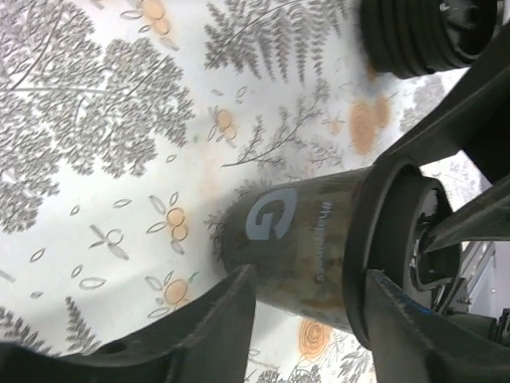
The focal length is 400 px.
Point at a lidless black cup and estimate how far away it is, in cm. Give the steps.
Position in the image: (312, 235)
Edge pixels: (324, 176), (358, 339)
Apparent size = √((358 − 324)² + (339 − 176)²) = 167 px
Real size ≈ 7.5 cm
Distance from the camera = focal length × real size / apparent size = 400 × 7.5 / 167 = 18.0 cm
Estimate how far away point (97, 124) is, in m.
0.16
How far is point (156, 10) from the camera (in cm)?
18.0
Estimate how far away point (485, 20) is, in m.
0.32
